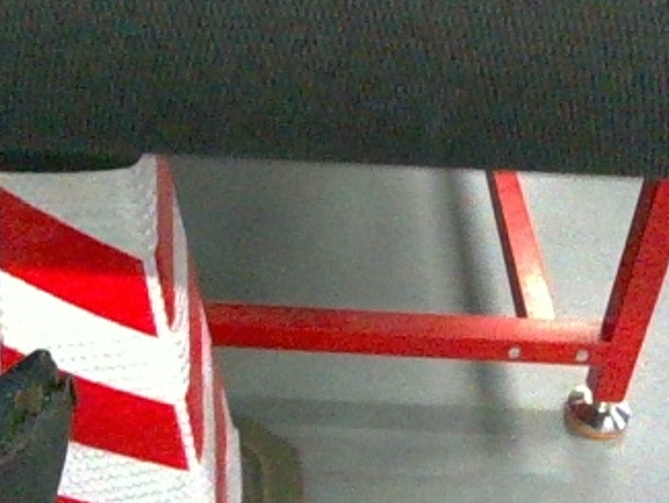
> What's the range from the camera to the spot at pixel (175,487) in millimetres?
About 663 mm.
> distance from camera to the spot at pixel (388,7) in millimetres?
That's 139 mm.
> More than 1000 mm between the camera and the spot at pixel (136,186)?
No
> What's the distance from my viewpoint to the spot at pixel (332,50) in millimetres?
About 142 mm from the camera.
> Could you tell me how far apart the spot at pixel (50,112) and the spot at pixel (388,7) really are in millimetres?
The distance is about 66 mm.
